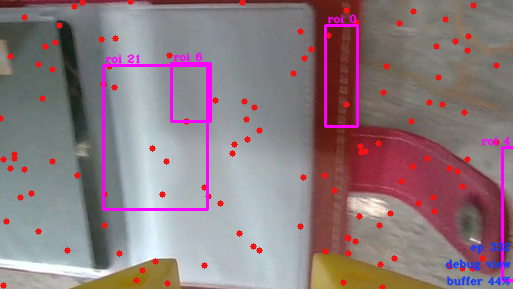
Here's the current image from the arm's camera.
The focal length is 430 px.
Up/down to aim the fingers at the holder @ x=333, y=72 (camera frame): Up.
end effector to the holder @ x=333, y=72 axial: 2 inches.
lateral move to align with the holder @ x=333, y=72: 1 inch right.
